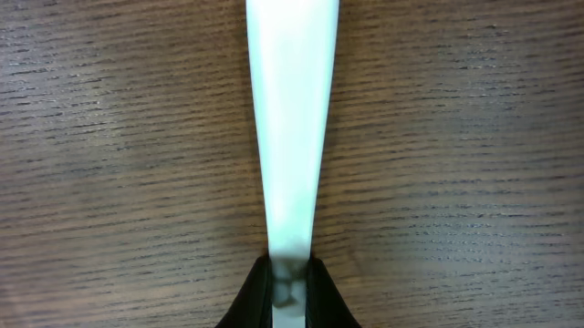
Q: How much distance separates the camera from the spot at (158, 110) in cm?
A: 8.3
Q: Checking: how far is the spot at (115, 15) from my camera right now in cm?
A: 7.6
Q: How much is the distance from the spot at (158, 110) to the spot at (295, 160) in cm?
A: 4.1
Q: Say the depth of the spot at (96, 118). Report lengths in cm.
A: 8.3
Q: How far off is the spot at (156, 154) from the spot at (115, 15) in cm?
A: 3.8
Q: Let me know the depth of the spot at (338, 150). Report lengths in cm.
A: 8.7
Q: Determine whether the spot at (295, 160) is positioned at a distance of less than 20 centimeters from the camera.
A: yes
